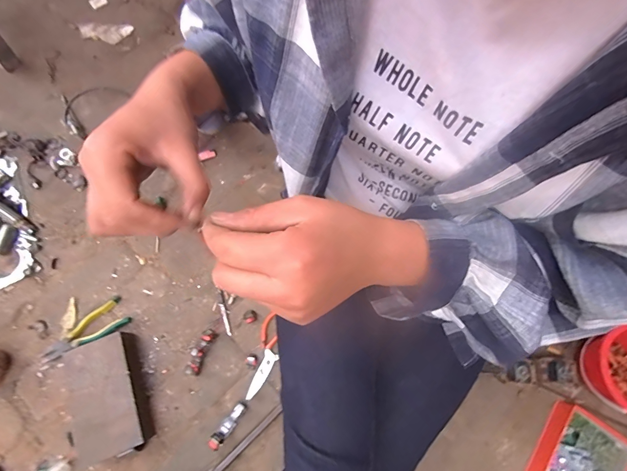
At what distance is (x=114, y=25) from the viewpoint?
1.009 meters

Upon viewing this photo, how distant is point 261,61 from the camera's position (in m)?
0.244

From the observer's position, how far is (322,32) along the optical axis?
0.602ft

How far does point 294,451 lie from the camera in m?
0.430

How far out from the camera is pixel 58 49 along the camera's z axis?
94.9cm

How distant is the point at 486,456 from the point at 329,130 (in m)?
0.782

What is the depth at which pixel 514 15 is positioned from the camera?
0.512 ft

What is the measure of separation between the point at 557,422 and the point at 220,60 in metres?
0.888

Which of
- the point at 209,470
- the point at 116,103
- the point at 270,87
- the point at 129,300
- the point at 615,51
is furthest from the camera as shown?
the point at 116,103

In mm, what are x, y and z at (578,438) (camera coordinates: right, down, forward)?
(546, 418, 683)

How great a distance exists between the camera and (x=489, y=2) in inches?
6.10

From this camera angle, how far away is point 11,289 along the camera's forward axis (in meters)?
0.731

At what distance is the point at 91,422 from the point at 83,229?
0.422 metres

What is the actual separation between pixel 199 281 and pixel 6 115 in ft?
2.122

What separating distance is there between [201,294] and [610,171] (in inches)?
29.50

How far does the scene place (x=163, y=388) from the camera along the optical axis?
0.698 meters

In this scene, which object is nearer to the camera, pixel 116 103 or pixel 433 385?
pixel 433 385

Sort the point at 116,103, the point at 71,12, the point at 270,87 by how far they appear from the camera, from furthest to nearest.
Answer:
the point at 71,12 > the point at 116,103 > the point at 270,87

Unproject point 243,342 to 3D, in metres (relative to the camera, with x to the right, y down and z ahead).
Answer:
(-0.157, 0.241, 0.746)

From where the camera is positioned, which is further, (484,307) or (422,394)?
(422,394)

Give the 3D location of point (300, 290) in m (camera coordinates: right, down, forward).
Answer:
(-0.008, 0.032, 0.194)

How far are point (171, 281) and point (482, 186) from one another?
0.731 meters
